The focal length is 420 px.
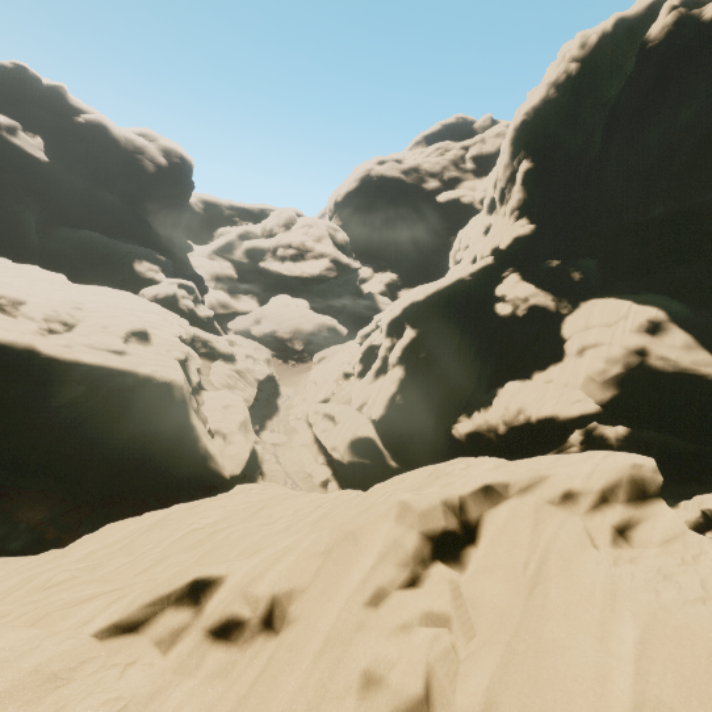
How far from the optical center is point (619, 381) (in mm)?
26233

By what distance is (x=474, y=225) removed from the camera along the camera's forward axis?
60.1 meters

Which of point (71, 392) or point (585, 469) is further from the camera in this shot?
point (71, 392)

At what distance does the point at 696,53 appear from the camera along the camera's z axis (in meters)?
27.9

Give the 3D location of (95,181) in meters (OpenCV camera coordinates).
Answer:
(-40.24, -27.11, 65.71)

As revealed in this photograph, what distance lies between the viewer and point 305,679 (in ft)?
21.2

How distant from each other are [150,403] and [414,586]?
1096 inches

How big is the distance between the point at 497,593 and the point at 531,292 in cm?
2938

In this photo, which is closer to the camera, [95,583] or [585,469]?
[585,469]

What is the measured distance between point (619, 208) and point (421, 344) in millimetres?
21785

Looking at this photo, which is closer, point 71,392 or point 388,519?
point 388,519

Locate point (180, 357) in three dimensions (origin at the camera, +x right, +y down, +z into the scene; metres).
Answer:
(-14.56, 0.07, 35.95)

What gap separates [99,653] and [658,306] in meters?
33.5

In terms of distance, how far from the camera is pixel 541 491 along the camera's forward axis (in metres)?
8.57

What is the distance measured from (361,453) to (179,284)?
3644 centimetres

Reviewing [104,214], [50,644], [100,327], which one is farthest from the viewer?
[104,214]

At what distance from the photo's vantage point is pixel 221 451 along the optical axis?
33234mm

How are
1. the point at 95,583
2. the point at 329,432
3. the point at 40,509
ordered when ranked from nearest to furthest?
the point at 95,583 → the point at 40,509 → the point at 329,432

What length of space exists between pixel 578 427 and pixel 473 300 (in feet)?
45.7

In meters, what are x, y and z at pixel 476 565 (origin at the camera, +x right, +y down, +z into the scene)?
(2.15, 3.70, 7.60)

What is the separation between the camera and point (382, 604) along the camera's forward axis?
688cm

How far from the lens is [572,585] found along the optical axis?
22.6 ft

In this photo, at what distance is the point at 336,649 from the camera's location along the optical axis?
21.4ft
